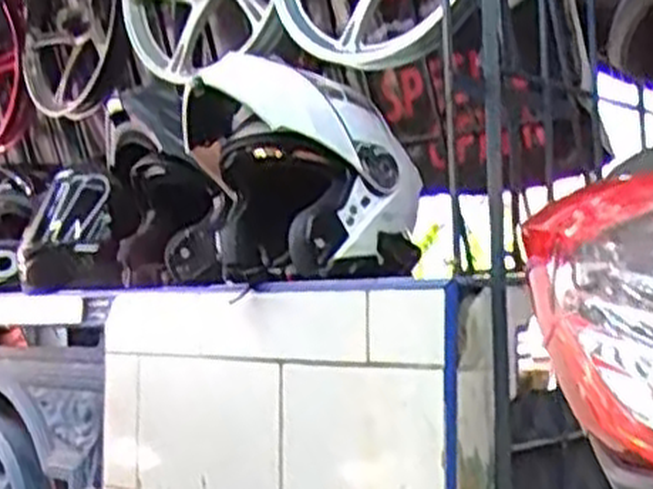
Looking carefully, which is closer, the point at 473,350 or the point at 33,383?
the point at 473,350

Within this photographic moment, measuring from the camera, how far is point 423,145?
134.7 centimetres

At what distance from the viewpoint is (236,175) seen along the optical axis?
3.708ft

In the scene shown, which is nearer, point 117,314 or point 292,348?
point 292,348

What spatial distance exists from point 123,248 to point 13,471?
0.55 meters

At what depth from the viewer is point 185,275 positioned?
1.31 meters

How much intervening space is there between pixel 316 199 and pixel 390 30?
29.5cm

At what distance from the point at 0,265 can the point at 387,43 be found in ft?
2.77

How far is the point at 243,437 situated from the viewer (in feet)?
4.11

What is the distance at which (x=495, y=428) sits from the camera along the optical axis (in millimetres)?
960

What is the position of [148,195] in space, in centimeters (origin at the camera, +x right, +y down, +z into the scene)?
(-26.6, -7.3, 132.5)

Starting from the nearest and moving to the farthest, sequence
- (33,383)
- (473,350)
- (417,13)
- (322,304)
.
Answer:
1. (473,350)
2. (322,304)
3. (417,13)
4. (33,383)

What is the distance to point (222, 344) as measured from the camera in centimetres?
120.5

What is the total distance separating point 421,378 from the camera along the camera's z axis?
3.308ft

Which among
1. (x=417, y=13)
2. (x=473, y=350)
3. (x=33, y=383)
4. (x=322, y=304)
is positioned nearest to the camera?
(x=473, y=350)

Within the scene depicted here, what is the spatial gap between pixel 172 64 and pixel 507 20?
1.602ft

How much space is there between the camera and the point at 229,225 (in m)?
1.19

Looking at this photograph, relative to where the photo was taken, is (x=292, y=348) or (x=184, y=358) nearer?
(x=292, y=348)

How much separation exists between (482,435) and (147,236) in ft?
2.34

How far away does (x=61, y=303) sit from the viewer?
1.48m

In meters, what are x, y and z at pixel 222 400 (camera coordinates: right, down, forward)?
(-0.148, 0.221, 1.263)

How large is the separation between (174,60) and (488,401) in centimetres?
65.9

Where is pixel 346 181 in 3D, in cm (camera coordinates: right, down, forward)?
(2.4, -7.7, 108.0)
